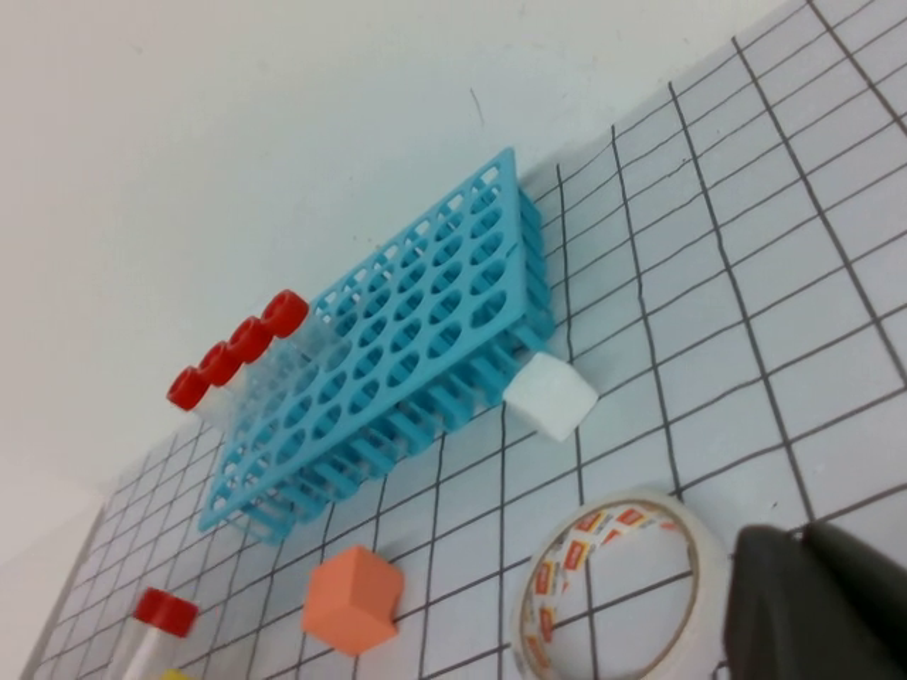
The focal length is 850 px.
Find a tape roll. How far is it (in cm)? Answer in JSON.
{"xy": [600, 523], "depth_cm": 34.4}
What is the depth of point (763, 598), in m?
0.097
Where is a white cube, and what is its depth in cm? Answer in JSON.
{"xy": [549, 395], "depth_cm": 39.9}
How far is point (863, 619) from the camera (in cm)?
8.8
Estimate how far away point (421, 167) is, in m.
0.627
